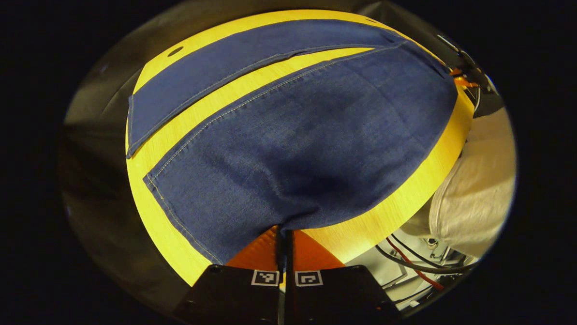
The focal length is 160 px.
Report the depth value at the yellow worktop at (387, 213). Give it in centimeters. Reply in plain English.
The camera is separated from the yellow worktop at (387, 213) by 12.4 cm.
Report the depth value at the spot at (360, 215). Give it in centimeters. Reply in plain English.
The camera is separated from the spot at (360, 215) by 12.4 cm.
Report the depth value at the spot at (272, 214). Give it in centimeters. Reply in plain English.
The camera is separated from the spot at (272, 214) by 12.7 cm.
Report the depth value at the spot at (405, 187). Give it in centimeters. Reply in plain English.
The camera is separated from the spot at (405, 187) by 12.8 cm.
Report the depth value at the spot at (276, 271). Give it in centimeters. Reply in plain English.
The camera is separated from the spot at (276, 271) by 6.1 cm.
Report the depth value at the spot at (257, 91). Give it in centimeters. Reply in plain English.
The camera is separated from the spot at (257, 91) by 15.6 cm.
